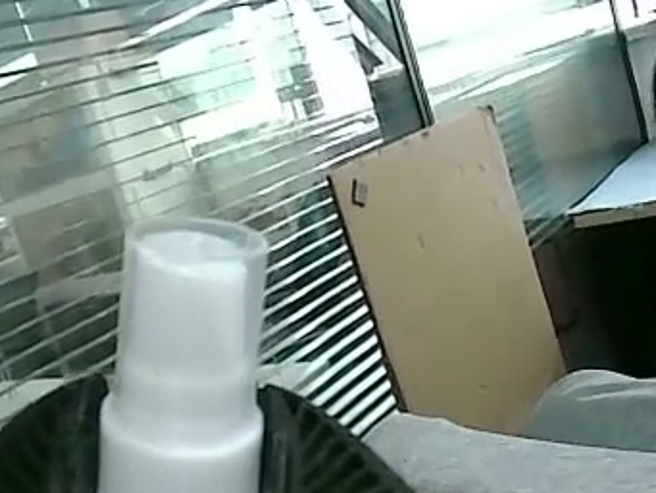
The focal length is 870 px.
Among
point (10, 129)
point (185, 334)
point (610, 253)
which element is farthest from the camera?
point (610, 253)

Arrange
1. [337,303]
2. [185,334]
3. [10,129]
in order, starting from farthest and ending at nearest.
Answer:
1. [337,303]
2. [10,129]
3. [185,334]

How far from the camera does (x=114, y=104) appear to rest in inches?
33.24

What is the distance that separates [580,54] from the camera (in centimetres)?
168.1

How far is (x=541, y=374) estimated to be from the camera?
1.297 m

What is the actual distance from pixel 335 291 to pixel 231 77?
0.283 metres

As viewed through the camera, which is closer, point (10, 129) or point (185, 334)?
point (185, 334)

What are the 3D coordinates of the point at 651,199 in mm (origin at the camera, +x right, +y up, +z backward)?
(529, 76, -1505)

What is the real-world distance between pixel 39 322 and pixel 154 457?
0.667m

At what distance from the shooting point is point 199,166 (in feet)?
3.007

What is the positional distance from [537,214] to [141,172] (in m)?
0.800

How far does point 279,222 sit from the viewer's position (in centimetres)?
100.1

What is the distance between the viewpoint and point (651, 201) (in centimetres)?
150.1

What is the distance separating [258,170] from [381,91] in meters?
0.272

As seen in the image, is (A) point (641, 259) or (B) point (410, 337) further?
(A) point (641, 259)

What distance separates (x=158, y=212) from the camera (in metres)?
0.866

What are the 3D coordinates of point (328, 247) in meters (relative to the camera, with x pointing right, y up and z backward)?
(0.000, -0.001, -1.057)

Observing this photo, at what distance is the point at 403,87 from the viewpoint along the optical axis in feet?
3.991

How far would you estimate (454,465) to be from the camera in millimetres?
400

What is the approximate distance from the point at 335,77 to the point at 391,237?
21.6cm

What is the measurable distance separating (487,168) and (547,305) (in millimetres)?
290

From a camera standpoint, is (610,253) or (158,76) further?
(610,253)

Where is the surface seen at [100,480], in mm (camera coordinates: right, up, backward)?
(-34, -35, -126)
